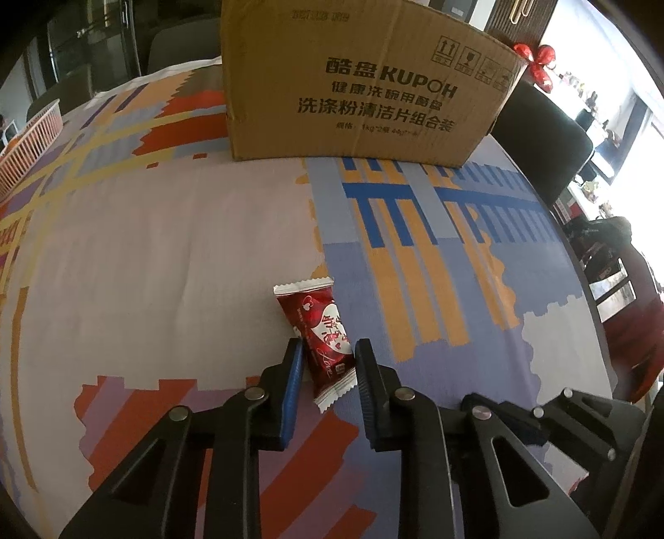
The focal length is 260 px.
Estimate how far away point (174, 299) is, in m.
0.131
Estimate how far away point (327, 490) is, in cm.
9.8
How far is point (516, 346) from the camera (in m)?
0.149
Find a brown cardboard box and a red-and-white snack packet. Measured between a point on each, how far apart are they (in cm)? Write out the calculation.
Brown cardboard box: pixel (388, 79), depth ~ 13.1 cm
Red-and-white snack packet: pixel (307, 302), depth ~ 12.7 cm
Difference in the image plane ~ 15.9 cm
Depth difference = 13.1 - 12.7 = 0.4 cm
Total distance = sqrt(difference in the image plane**2 + depth difference**2) = sqrt(15.9**2 + 0.4**2) = 15.9 cm
